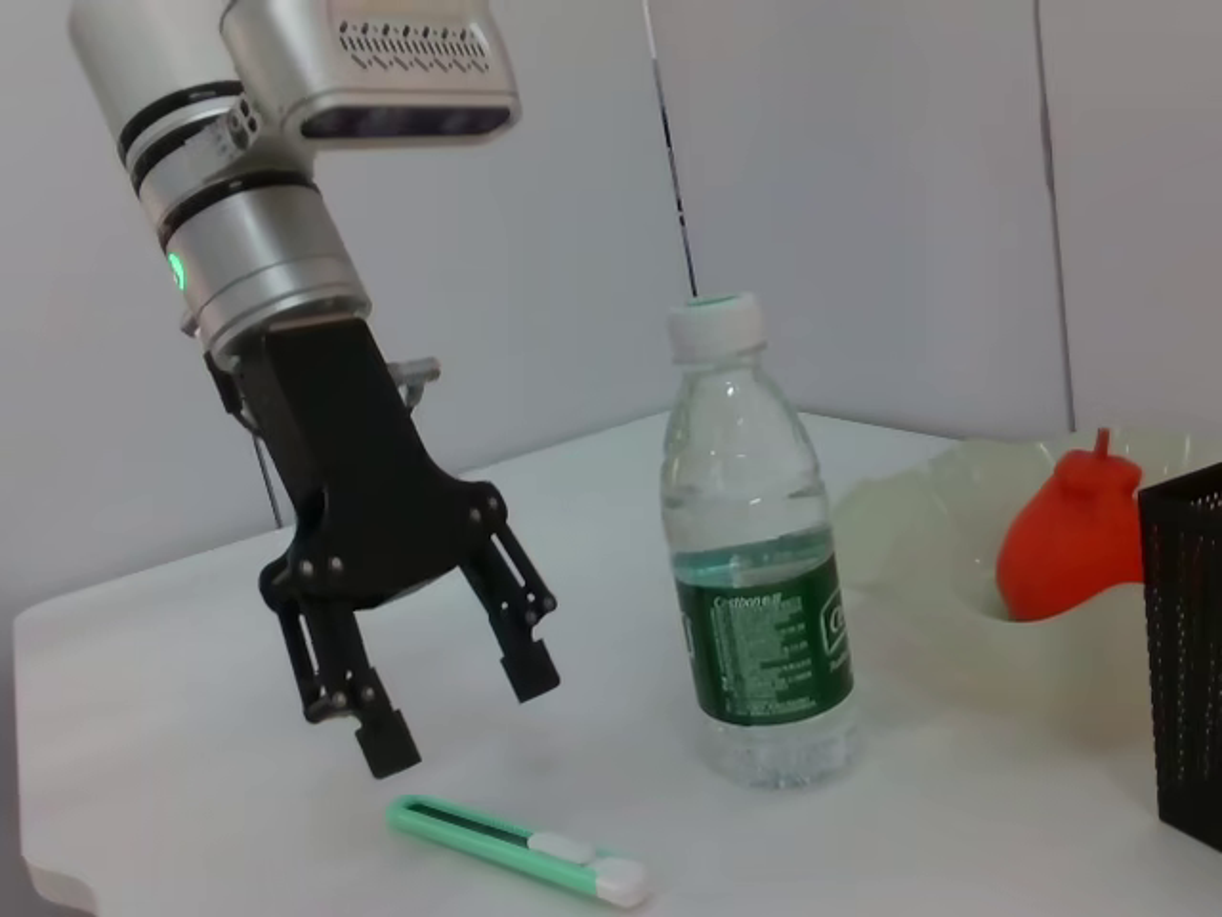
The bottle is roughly 56 millimetres across.
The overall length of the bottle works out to 176 millimetres.
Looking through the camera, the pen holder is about 325 millimetres away.
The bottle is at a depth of 395 millimetres.
